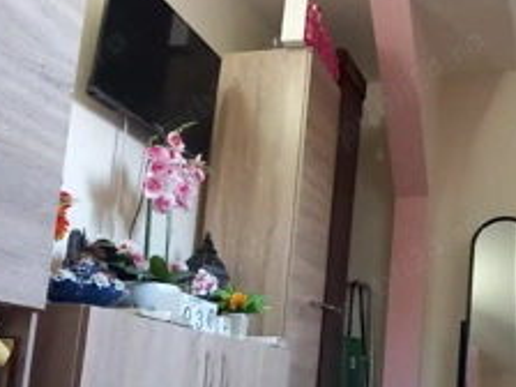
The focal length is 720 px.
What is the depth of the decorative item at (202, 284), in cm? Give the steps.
Edges: (204, 268), (204, 298)
True span ≈ 9.6 cm
Apparent span = 298 − 268 = 30 px
Depth = focal length × true span / apparent span = 720 × 9.6 / 30 = 230.4 cm
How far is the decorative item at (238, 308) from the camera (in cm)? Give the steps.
Edges: (211, 300), (265, 300)
True span ≈ 17.9 cm
Apparent span = 265 − 211 = 54 px
Depth = focal length × true span / apparent span = 720 × 17.9 / 54 = 238.7 cm
